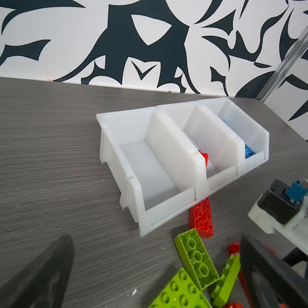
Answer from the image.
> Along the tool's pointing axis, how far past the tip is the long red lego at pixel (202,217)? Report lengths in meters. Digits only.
0.143
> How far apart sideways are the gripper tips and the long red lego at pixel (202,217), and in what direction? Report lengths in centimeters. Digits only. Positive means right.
8.3
